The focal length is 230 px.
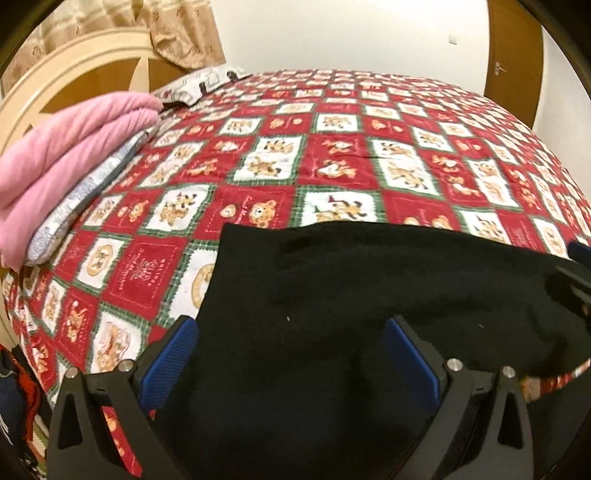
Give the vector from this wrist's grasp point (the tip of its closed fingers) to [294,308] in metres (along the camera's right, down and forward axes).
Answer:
(0.004, 0.004, 0.024)

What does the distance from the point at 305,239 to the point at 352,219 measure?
0.059 metres

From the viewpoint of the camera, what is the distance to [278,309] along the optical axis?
15.5 centimetres

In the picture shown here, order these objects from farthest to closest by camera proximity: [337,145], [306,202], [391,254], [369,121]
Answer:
[369,121] → [337,145] → [306,202] → [391,254]

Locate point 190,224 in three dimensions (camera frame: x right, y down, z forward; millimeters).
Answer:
(-110, -30, 235)

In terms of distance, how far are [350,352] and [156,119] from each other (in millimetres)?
682

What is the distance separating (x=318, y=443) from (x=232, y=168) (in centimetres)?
32.6

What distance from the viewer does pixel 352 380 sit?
12.5 centimetres

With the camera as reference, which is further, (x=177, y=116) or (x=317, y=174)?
(x=177, y=116)

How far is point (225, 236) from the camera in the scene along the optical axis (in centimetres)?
19.4

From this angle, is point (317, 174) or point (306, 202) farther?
point (317, 174)

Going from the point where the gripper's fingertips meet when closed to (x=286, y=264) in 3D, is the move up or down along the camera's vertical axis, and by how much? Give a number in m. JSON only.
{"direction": "up", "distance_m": 0.025}

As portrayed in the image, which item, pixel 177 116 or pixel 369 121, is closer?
pixel 369 121

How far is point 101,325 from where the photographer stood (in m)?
0.171

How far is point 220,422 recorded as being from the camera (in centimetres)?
11.1

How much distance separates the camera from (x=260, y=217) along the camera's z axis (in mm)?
230

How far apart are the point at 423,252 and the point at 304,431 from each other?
17.1 cm

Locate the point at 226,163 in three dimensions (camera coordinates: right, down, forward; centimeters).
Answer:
(-9.5, -13.3, 31.5)

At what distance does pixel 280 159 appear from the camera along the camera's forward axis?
0.303 metres

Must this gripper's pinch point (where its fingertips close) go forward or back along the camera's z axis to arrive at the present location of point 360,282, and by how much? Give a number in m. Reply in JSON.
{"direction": "forward", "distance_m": 0.031}

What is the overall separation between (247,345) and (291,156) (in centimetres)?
26.1

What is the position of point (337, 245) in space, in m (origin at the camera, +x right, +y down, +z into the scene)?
(0.041, -0.005, 0.187)

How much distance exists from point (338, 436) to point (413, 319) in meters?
0.097

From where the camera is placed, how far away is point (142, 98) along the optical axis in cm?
41.3

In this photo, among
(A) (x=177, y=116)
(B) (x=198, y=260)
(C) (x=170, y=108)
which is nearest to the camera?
(B) (x=198, y=260)

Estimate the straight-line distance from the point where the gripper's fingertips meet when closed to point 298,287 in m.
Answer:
0.036

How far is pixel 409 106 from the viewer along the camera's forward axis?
1.519 ft
